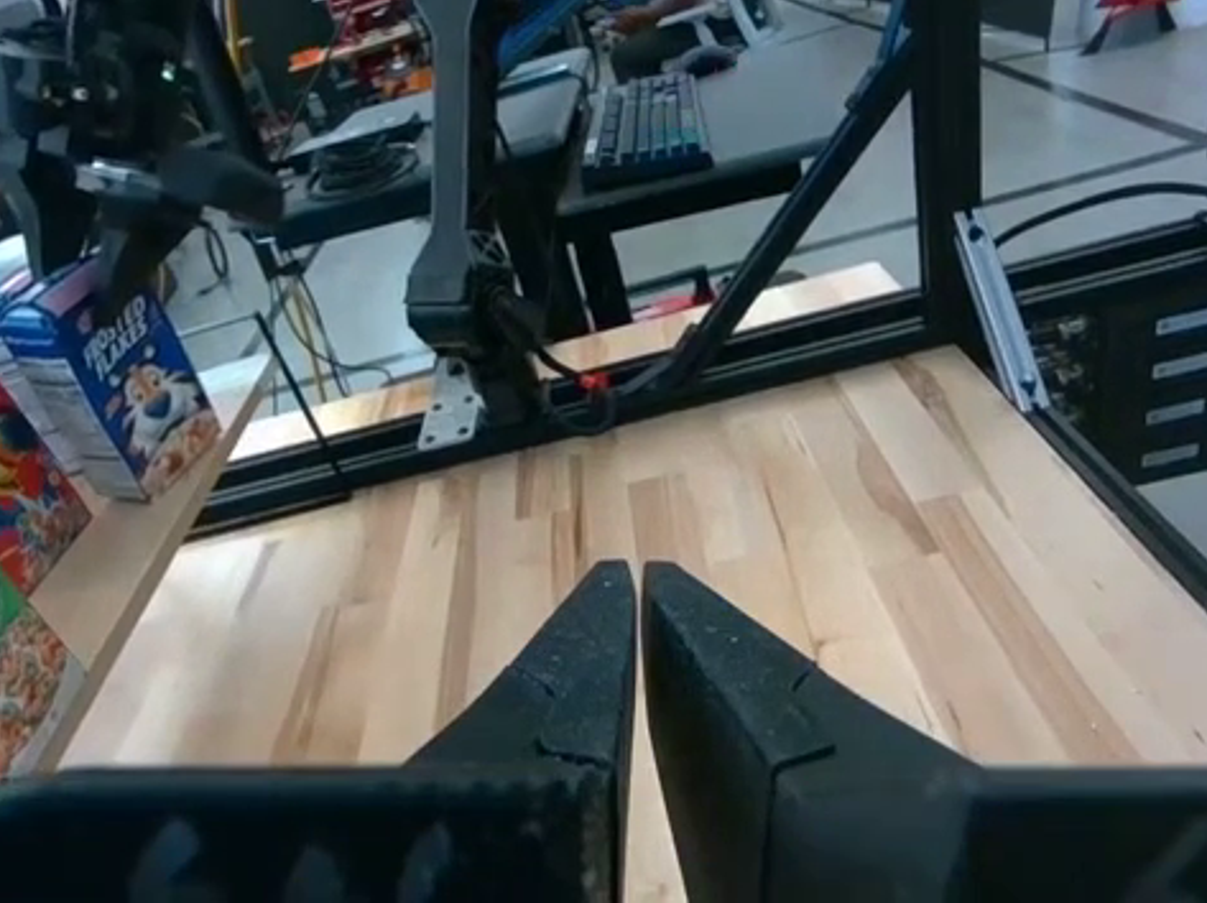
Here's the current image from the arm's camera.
1. Can you estimate how wide the blue cereal box near (103,358) actually is? Reply in plain English.
It measures about 8.4 cm.
2. If you measured the blue cereal box near (103,358) with a tape, what would you get along its longest side? Reply in plain English.
That's around 13.0 cm.
